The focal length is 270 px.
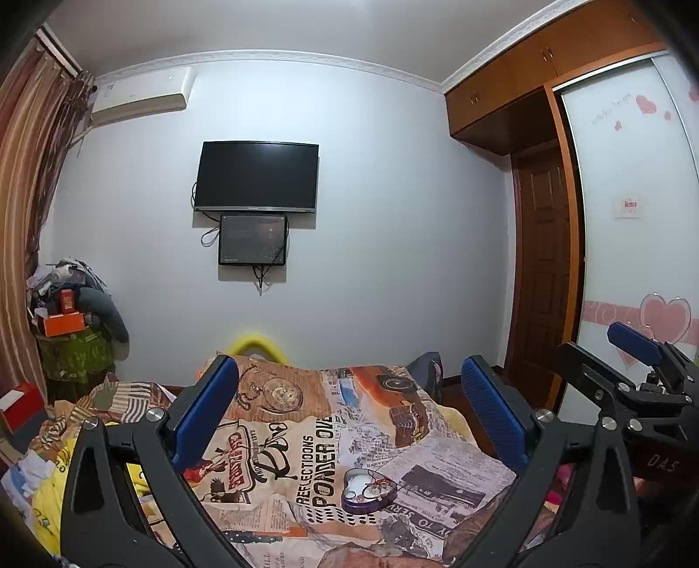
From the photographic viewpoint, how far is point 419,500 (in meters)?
0.34

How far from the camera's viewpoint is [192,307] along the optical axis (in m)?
1.42

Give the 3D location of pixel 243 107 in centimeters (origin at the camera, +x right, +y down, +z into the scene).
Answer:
(-71.2, -115.7, 140.2)

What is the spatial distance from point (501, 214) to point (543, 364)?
132.9cm

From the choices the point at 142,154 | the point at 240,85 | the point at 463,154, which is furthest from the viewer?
the point at 463,154

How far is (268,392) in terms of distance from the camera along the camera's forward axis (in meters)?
0.75

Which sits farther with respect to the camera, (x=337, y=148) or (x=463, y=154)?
(x=463, y=154)

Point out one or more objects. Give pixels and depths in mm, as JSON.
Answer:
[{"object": "heart-shaped purple jewelry tin", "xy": [368, 490], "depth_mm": 367}, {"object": "printed bedspread", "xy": [305, 437], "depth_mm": 527}]

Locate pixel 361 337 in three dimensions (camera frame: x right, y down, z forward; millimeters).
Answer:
(73, 367, 1744)

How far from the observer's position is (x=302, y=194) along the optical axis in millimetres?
1503

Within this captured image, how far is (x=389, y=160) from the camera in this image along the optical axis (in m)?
1.72

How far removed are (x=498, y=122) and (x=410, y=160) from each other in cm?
74.5

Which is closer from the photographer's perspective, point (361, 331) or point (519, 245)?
point (361, 331)

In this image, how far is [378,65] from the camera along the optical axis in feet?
5.27

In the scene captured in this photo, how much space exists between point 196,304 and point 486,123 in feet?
7.52

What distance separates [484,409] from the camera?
0.09 metres

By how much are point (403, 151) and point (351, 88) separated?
0.62 meters

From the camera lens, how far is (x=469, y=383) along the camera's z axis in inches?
4.08
